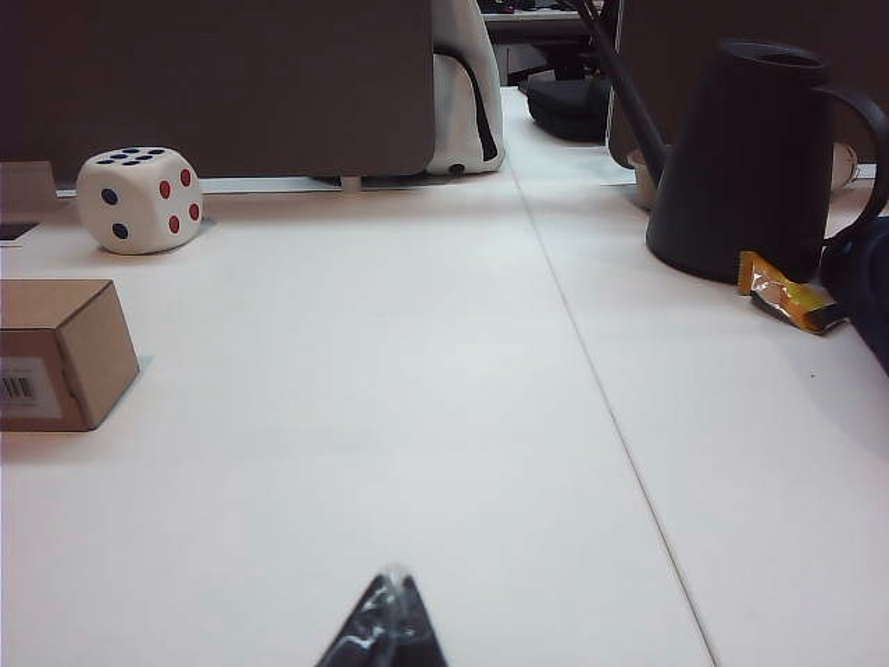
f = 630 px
[INFO] distance from fingertips to the rectangular box at (70,364): 319mm
